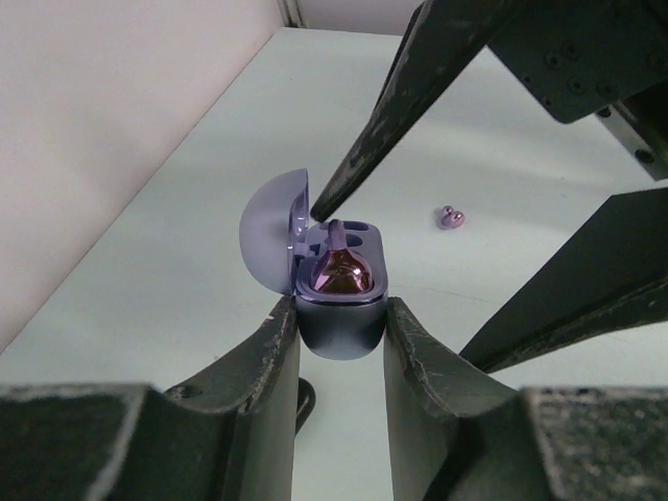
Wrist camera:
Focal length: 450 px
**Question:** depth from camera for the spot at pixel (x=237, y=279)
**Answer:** roughly 513 millimeters

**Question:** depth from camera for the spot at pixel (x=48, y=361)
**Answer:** roughly 501 millimeters

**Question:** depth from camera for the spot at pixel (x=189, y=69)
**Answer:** roughly 673 millimeters

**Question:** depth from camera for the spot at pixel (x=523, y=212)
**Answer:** roughly 487 millimeters

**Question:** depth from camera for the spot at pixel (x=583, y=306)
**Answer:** roughly 109 millimeters

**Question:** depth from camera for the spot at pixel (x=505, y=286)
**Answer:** roughly 440 millimeters

